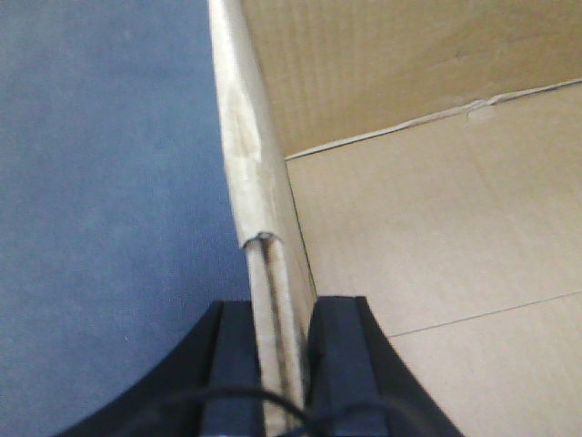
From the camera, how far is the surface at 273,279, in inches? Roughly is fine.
~4 inches

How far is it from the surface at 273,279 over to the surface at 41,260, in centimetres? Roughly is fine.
~42 centimetres

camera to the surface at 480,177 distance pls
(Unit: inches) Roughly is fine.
~12 inches

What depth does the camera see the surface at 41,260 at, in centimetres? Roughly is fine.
~44 centimetres

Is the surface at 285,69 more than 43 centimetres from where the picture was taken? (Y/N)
N

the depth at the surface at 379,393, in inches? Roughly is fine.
~3 inches

